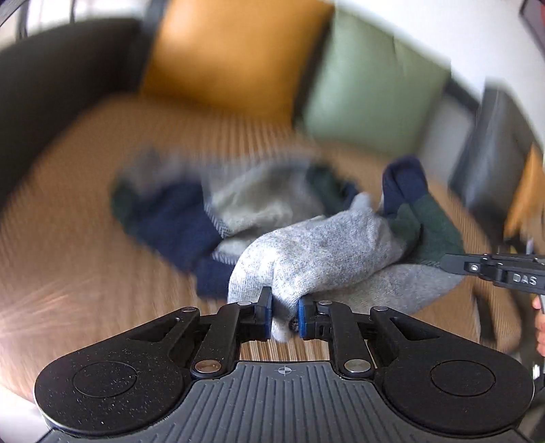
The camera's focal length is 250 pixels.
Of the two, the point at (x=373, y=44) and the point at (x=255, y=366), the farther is the point at (x=373, y=44).
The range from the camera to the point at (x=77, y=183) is thirty-five centimetres.
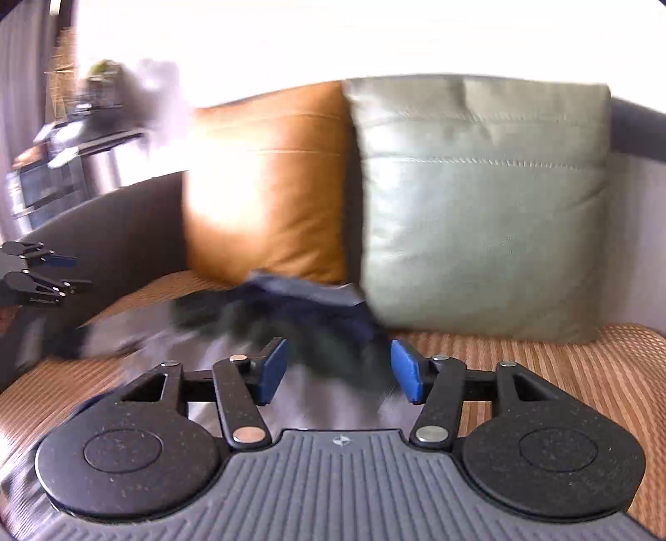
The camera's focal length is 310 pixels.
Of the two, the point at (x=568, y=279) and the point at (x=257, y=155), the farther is the point at (x=257, y=155).
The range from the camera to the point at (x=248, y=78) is sixty-four centimetres.
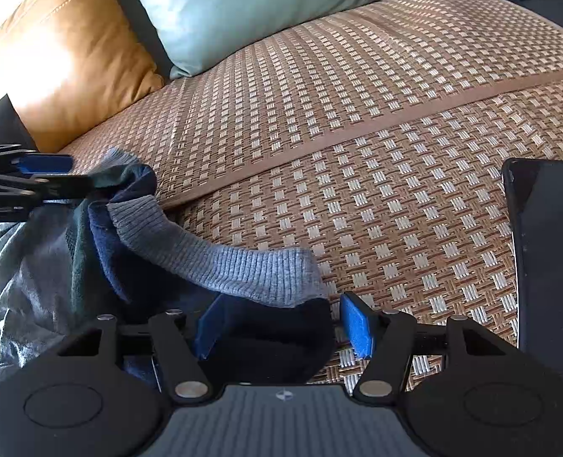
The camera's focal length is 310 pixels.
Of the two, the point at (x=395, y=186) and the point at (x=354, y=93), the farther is the point at (x=354, y=93).
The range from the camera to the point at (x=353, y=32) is thirty-six centimetres.
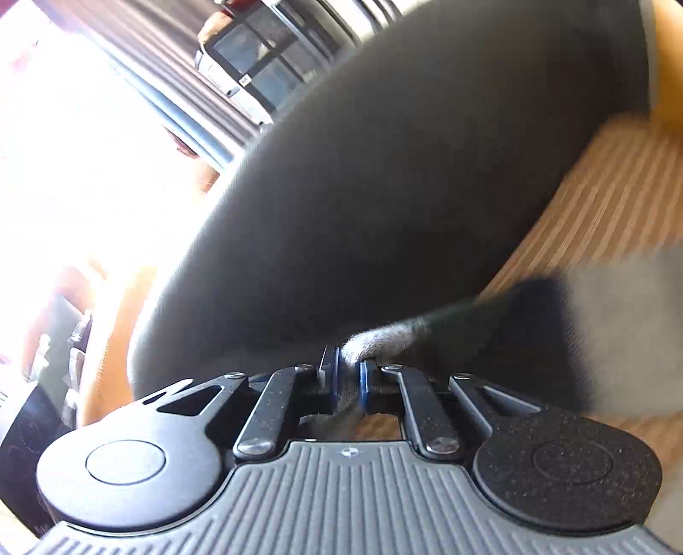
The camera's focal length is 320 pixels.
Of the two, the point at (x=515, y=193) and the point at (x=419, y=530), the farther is the point at (x=515, y=193).
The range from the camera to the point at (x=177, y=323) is twenty-seven centimetres.
